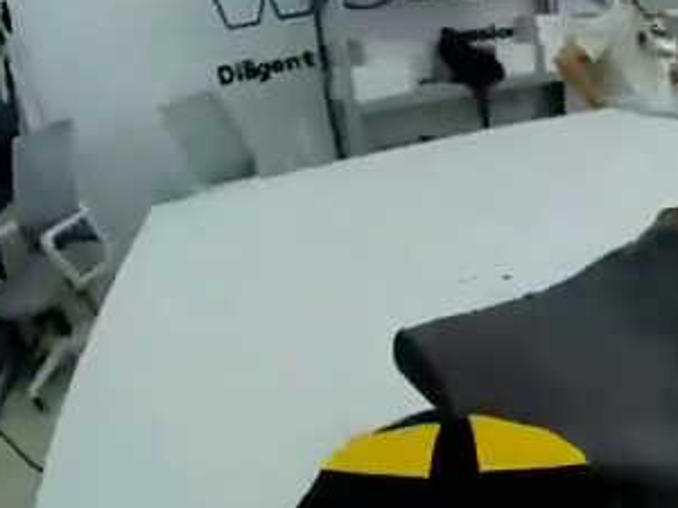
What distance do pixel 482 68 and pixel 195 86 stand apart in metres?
1.492

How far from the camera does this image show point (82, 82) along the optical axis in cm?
210.3

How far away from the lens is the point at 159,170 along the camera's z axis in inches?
95.69

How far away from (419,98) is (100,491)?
197.5 centimetres

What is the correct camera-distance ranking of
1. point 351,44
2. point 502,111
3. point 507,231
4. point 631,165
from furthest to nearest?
point 502,111 → point 351,44 → point 631,165 → point 507,231

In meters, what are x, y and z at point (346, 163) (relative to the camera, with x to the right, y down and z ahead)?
(0.014, -0.187, 0.989)

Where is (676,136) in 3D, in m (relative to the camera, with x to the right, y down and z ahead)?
(0.680, -0.234, 0.778)

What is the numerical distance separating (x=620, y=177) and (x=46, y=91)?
8.213ft

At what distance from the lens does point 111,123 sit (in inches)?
88.68

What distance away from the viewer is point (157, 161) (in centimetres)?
241.4

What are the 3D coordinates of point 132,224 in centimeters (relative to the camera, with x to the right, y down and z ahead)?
(-113.8, -13.1, 244.4)

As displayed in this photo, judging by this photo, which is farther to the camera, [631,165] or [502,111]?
[502,111]

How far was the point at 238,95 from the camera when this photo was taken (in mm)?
2462

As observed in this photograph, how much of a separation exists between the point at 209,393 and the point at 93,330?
0.242 metres

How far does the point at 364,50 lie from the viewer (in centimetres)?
214.8

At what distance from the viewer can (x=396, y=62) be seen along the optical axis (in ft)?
6.576

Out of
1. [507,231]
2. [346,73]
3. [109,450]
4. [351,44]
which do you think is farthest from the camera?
[351,44]

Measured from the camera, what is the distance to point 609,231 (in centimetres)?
50.8

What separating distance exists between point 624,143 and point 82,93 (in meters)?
2.396

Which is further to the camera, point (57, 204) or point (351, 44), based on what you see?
point (351, 44)

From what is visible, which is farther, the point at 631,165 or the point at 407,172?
the point at 407,172

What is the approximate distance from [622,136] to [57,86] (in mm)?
2449

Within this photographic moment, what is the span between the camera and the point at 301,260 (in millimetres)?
612
